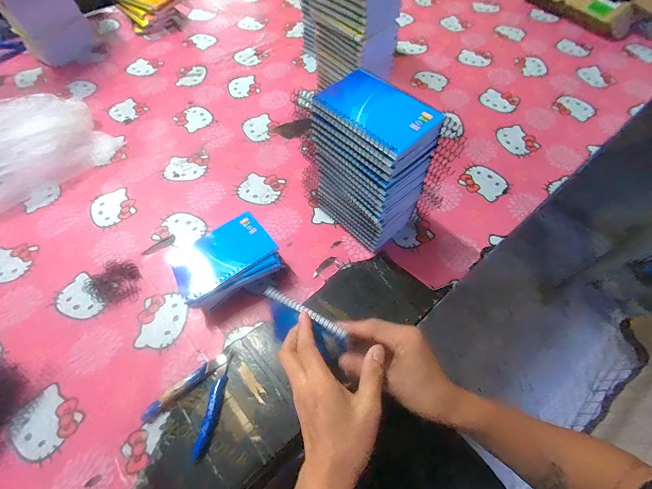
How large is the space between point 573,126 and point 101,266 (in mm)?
943

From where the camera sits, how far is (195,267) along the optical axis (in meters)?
0.455

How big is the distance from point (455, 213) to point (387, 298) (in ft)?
0.670

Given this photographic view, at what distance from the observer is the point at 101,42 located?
2.906 ft

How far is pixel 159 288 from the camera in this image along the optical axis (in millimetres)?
497

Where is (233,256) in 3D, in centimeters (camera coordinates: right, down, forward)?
(-13.3, 1.7, 46.1)

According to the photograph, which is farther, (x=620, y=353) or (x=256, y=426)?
(x=620, y=353)

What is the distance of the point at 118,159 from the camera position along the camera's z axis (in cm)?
64.9

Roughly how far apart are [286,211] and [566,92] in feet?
2.327

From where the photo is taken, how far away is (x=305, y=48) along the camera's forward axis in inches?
32.74

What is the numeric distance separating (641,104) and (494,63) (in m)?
0.338

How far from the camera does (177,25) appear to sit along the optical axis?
90.8 centimetres

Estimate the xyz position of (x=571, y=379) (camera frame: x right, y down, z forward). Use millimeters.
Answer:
(972, 534, 1268)

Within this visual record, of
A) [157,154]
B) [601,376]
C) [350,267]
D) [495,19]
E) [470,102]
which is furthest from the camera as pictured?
[601,376]

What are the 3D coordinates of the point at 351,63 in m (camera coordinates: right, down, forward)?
(0.047, -0.330, 0.586)

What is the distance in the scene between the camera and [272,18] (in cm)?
93.7

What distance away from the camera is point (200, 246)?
18.28 inches

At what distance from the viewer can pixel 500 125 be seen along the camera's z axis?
2.241 ft

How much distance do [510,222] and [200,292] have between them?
0.516m

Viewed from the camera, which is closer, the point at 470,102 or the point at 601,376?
the point at 470,102

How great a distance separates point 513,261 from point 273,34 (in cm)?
153.3

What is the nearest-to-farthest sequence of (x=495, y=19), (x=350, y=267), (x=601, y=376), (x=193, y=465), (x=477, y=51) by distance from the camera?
(x=193, y=465), (x=350, y=267), (x=477, y=51), (x=495, y=19), (x=601, y=376)

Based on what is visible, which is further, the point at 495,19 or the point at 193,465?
the point at 495,19
